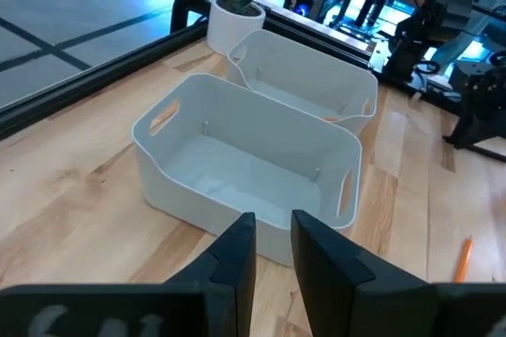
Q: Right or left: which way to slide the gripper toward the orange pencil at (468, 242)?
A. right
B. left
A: A
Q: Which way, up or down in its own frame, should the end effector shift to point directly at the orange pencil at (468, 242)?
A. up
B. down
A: B
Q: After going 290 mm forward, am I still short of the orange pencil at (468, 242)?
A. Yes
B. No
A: B
